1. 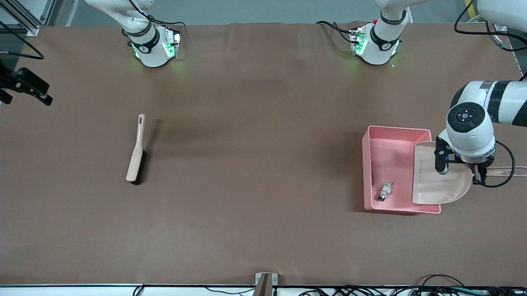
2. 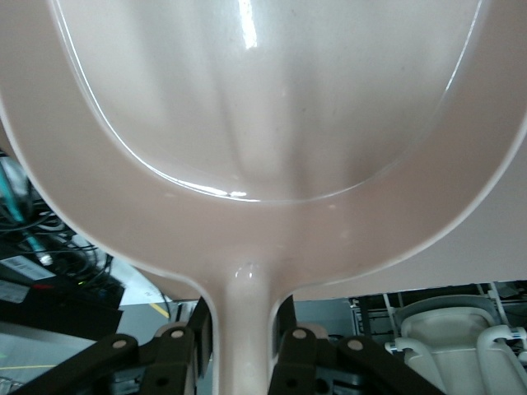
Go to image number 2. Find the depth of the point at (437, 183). 6.4 inches, roughly.
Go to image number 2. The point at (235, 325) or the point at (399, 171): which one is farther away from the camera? The point at (399, 171) lies farther out.
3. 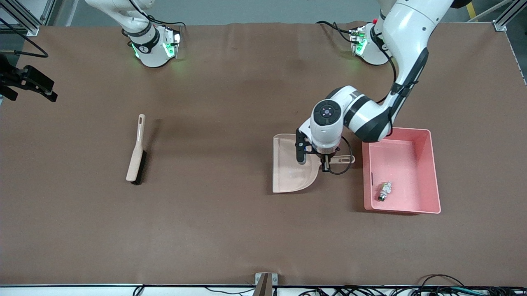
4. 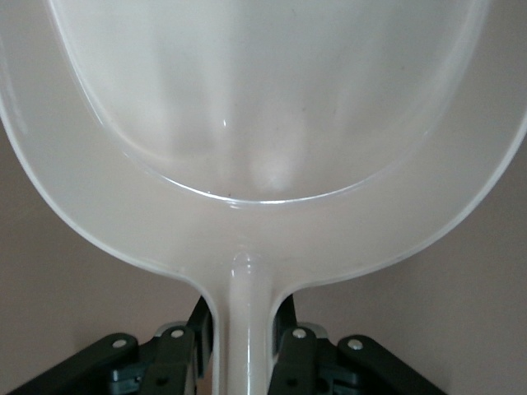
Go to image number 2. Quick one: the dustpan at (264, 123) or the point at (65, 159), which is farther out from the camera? The dustpan at (264, 123) is further away.
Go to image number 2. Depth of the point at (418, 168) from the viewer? Approximately 6.9 inches.
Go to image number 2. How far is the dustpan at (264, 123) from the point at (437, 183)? Approximately 3.9 inches.
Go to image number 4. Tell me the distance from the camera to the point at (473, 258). Roughly 9.2 inches.
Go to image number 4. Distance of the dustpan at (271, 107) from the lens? I'd say 7.2 inches.
